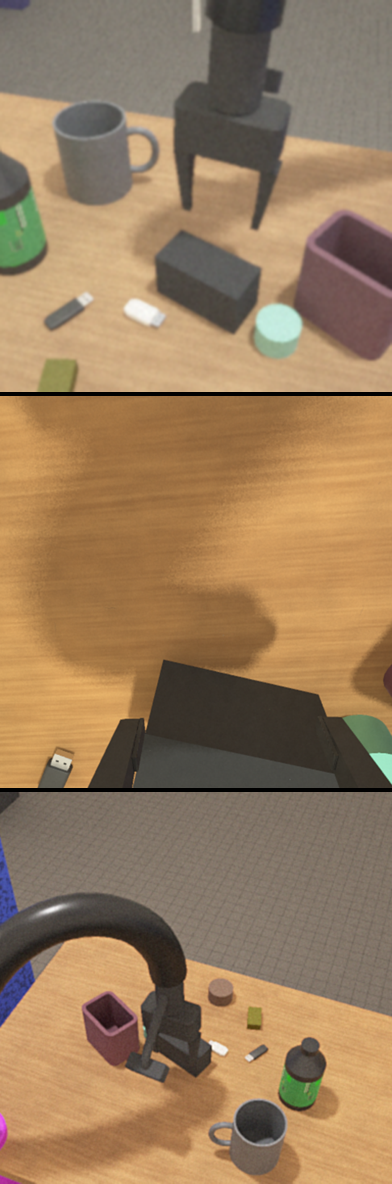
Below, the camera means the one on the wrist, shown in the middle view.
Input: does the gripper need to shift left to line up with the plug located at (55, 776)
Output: Yes
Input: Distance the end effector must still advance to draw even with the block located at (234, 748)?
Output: 0.5 in from the fingertips.
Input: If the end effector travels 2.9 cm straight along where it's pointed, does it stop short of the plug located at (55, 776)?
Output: Yes
